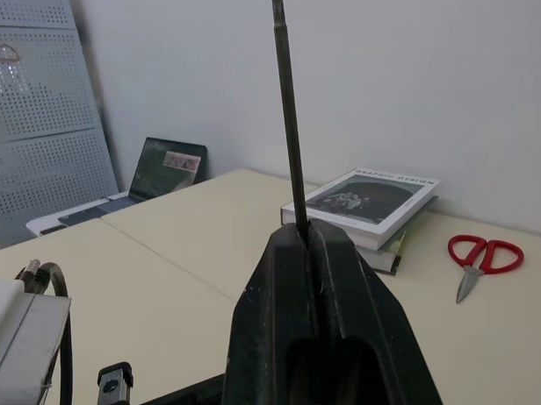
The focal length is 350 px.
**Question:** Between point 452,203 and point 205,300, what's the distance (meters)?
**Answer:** around 0.451 m

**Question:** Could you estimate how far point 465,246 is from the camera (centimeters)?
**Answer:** around 51.1 cm

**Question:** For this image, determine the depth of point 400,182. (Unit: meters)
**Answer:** around 0.598 m

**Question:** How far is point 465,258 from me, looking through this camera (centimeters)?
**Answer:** around 48.4 cm

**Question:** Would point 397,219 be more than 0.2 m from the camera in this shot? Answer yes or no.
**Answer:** yes

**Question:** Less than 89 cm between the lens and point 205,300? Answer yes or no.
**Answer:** yes

